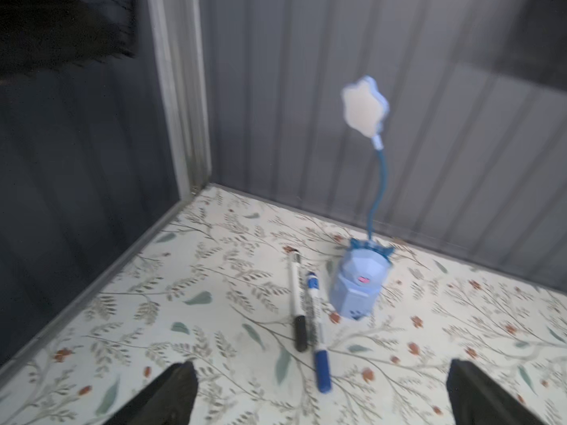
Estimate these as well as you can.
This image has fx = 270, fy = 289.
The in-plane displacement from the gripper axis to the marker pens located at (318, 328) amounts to 0.1cm right and 15.9cm down.
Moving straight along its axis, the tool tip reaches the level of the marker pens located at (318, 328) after 16.8cm.
